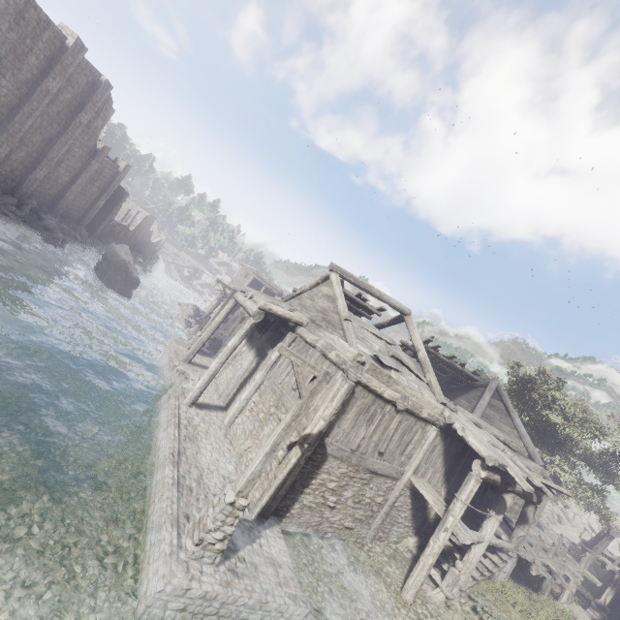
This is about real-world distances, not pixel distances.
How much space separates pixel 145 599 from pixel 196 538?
1.23 m

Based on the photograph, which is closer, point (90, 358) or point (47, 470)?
point (47, 470)

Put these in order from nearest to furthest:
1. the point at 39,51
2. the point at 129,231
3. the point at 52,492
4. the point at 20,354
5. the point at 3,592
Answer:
the point at 3,592
the point at 52,492
the point at 20,354
the point at 39,51
the point at 129,231

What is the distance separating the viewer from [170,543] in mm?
6777

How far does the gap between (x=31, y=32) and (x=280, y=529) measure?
99.9ft

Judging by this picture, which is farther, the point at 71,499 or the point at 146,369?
the point at 146,369

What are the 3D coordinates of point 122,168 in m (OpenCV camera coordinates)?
(-21.26, -16.09, 35.16)

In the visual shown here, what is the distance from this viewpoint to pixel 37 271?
19422 millimetres

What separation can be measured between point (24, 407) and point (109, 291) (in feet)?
65.4

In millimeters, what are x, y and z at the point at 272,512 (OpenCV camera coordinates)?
(-1182, 6434, 9828)

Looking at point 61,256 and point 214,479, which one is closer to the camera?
point 214,479

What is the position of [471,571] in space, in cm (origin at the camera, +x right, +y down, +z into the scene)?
(574, 930, 1104)

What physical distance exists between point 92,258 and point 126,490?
31.7 m

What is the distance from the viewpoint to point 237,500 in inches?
281

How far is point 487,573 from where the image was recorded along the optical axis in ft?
37.5

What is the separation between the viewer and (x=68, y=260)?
1044 inches

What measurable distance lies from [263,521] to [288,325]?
825cm

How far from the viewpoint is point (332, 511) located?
35.9 feet

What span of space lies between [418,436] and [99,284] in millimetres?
27472

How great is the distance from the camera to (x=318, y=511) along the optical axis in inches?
421

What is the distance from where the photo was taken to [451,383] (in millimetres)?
21531

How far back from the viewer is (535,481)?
10.9m

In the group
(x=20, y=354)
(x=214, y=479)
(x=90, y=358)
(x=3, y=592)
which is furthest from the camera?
(x=90, y=358)
